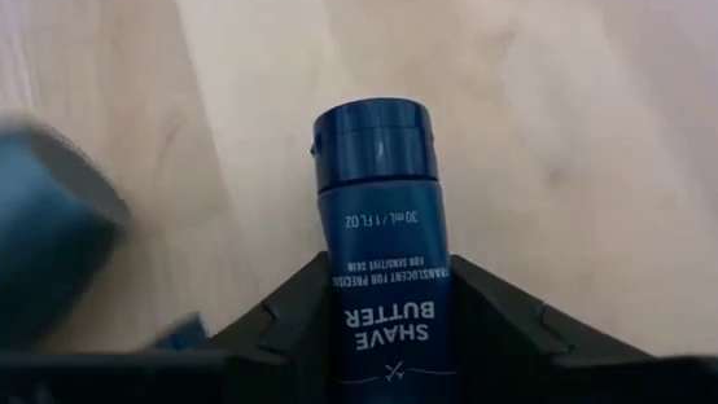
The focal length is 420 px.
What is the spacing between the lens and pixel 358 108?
9.0cm

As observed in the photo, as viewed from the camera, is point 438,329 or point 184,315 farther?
point 184,315

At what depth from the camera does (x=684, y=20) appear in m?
0.160

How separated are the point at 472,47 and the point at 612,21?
0.186ft

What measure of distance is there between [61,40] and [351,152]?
4.35 inches

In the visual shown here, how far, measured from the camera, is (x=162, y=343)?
10.7cm

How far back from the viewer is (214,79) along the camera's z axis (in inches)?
5.19

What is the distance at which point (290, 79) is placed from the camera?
0.443 ft

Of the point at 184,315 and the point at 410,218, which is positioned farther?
the point at 184,315

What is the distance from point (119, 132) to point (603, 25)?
170 mm

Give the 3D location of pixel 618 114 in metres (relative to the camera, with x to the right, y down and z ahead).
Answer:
(0.088, -0.030, 0.145)

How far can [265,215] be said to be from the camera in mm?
121

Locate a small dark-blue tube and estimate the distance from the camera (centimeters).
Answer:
[373, 220], 8.6 centimeters

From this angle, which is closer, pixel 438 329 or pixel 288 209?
pixel 438 329

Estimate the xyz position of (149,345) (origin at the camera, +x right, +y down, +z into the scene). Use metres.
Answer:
(-0.054, 0.037, 0.107)

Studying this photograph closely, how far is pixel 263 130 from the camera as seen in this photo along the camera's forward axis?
0.129 m

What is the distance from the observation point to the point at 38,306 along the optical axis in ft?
0.275

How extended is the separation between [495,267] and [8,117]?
15.1 cm
